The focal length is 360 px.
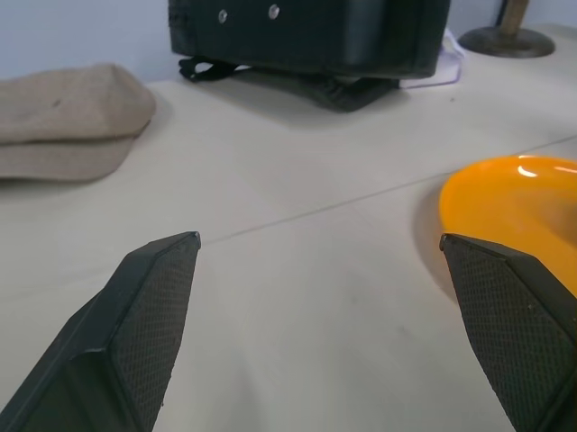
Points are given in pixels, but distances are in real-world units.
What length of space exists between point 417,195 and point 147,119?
1.006ft

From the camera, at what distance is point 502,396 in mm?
74

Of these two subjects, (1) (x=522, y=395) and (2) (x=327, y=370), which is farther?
(2) (x=327, y=370)

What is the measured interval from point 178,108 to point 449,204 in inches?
13.99

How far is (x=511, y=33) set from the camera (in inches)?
24.80

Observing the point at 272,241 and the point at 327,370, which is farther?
the point at 272,241

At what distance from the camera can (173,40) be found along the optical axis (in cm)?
51.8

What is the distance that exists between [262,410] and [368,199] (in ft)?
0.619

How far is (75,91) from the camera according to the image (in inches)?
13.69

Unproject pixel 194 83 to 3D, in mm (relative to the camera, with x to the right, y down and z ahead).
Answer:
(-142, -202, 532)

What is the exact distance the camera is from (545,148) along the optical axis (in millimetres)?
360

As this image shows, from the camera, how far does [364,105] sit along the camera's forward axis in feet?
1.465

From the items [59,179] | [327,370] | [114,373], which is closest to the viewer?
[114,373]

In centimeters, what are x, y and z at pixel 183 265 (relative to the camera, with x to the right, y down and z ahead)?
(-2.6, 1.2, 8.8)

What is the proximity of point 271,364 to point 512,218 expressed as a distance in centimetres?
21.3

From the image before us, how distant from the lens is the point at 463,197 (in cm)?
28.3

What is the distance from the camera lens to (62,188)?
32.7cm

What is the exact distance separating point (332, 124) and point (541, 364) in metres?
0.376

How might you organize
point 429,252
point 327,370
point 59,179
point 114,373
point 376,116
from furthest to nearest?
point 376,116
point 59,179
point 429,252
point 327,370
point 114,373

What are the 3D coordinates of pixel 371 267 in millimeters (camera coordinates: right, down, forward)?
(56, 34, 242)

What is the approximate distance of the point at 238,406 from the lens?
172mm

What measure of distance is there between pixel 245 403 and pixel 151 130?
1.127 feet

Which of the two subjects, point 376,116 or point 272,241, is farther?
point 376,116
